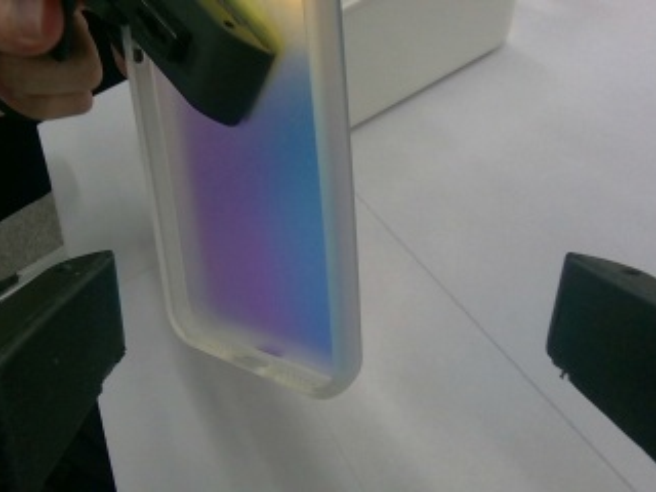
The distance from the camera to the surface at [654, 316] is 72 mm.
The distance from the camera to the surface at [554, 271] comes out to 244 mm.
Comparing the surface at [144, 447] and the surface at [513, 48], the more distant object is the surface at [513, 48].
